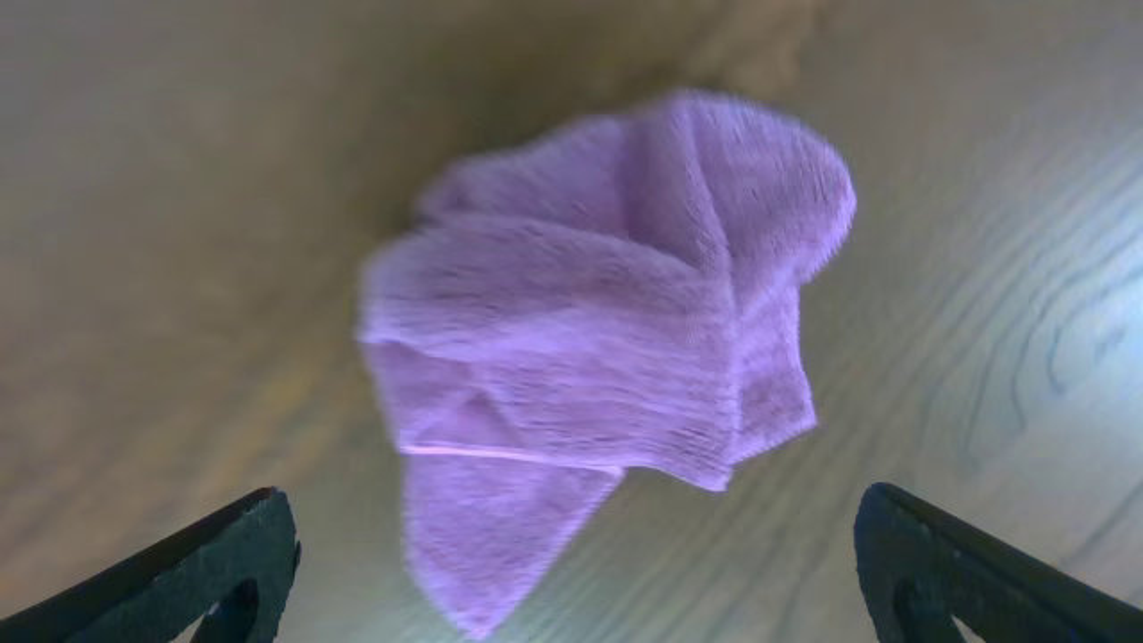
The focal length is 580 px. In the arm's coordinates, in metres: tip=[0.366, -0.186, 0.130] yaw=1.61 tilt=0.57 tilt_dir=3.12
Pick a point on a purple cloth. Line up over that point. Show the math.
Purple cloth: pixel (577, 331)
Spot straight below the gripper: (555, 460)
Gap right in the picture ≈ 0.007 m
Gap up in the picture ≈ 0.045 m
Picture right, in the arm's axes = (cos(yaw), sin(yaw)) = (cos(1.61), sin(1.61)) = (-0.039, 0.999)
Picture up, in the arm's axes = (-sin(yaw), cos(yaw)) = (-0.999, -0.039)
Move = gap right × picture right + gap up × picture up = 0.007 × (-0.039, 0.999) + 0.045 × (-0.999, -0.039) = (-0.045, 0.005) m
Goal = tip + move = (0.366, -0.186) + (-0.045, 0.005) = (0.321, -0.181) m
Distance to move = √((-0.045)² + 0.005²) = 0.045 m
Lined up to begin with (within 0.02 m)? 0.045 ≥ 0.02, so no
